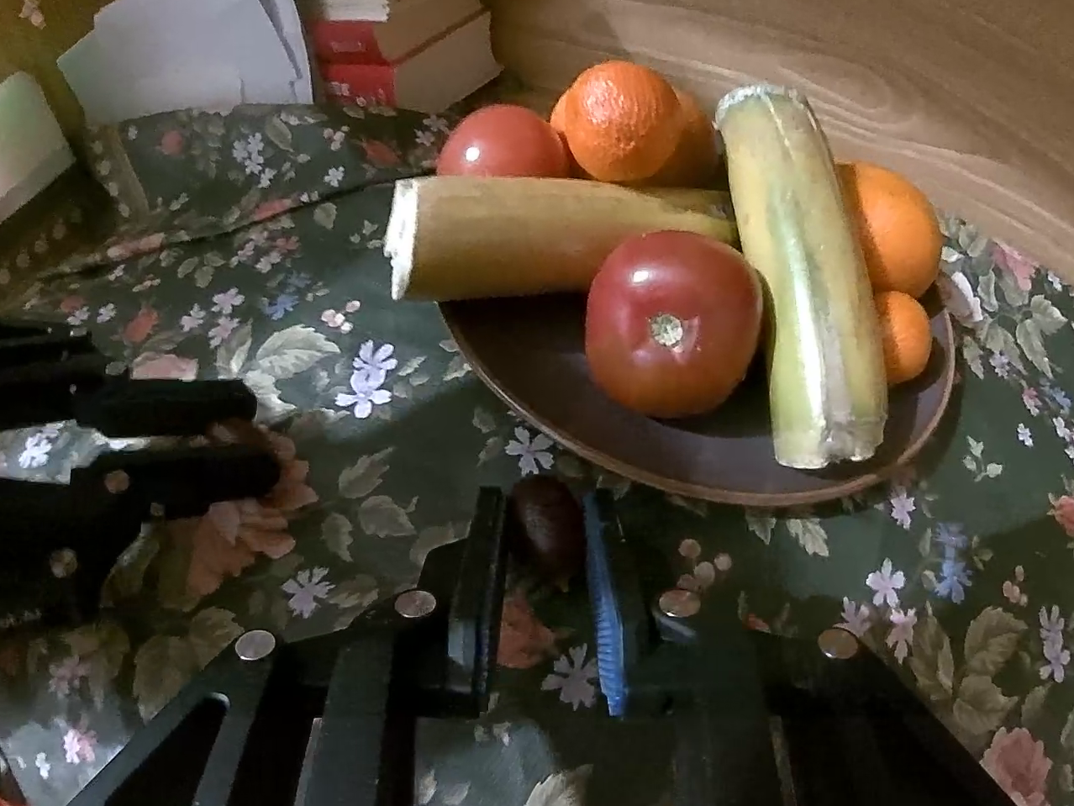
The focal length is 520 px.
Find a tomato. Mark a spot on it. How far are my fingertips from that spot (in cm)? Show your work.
Where the fingertips would meet: pixel (545, 523), depth ≈ 12.9 cm
Tomato: pixel (672, 302), depth ≈ 11.6 cm
Forward = object depth − fingertip depth = 11.6 − 12.9 = -1.3 cm
Right of the fingertips ≈ 2.9 cm
Down from the fingertips ≈ -5.4 cm
Distance = √(forward² + right² + down²) = √((-1.3)² + 2.9² + (-5.4)²) = 6.3 cm
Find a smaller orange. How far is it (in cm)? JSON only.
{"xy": [906, 333], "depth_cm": 12.6}
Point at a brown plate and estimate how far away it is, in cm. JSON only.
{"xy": [523, 344], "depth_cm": 15.4}
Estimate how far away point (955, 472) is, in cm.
13.4
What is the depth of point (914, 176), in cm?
22.0
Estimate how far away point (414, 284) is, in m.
0.13
